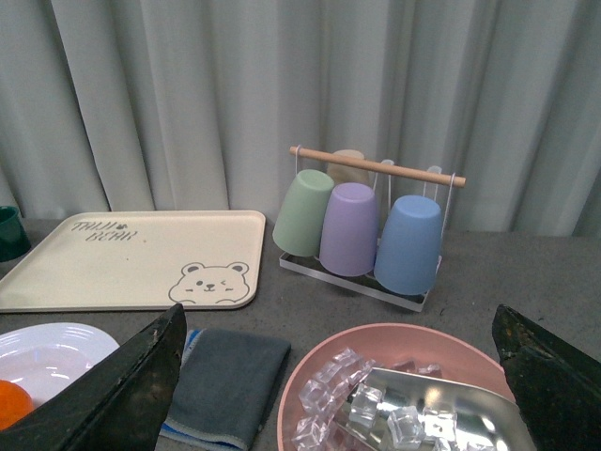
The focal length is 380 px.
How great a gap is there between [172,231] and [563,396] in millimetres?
682

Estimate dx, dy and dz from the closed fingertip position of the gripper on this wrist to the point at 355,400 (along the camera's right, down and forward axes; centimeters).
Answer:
(3.6, 11.6, 20.2)

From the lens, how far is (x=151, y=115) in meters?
0.633

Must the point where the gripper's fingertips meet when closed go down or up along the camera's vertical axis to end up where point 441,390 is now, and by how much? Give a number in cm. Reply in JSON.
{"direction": "down", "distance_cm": 10.7}

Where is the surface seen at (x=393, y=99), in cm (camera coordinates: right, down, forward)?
(15.7, -22.1, 63.0)

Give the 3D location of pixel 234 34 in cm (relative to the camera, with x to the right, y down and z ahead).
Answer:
(-10.2, -29.9, 56.7)

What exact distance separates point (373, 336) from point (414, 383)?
59 mm

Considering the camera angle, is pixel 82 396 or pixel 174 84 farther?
pixel 174 84

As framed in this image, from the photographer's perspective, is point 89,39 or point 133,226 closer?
point 89,39

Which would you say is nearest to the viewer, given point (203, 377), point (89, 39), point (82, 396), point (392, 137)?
point (82, 396)

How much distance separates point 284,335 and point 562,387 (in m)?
0.419

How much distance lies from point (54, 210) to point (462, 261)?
0.771 m

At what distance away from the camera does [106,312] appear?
51.6 centimetres

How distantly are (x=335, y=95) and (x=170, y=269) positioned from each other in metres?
0.395

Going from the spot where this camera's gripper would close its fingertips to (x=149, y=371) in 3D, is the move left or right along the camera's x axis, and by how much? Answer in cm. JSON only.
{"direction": "left", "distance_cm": 4.0}

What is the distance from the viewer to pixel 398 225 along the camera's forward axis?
1.422 ft

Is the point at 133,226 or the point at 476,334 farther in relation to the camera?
the point at 133,226

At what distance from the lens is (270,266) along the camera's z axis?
604 millimetres

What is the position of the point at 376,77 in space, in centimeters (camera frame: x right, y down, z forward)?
(11.8, -23.9, 58.3)

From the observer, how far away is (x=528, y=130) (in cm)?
61.5

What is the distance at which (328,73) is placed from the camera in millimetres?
614

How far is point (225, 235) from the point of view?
2.238ft

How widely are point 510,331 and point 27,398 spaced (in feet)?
1.442

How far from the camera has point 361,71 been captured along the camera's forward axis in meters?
0.589

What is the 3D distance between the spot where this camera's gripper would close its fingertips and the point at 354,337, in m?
0.262

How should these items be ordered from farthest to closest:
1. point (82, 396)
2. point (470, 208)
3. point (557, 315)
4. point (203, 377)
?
point (470, 208)
point (557, 315)
point (203, 377)
point (82, 396)

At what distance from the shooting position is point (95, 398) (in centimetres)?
6.6
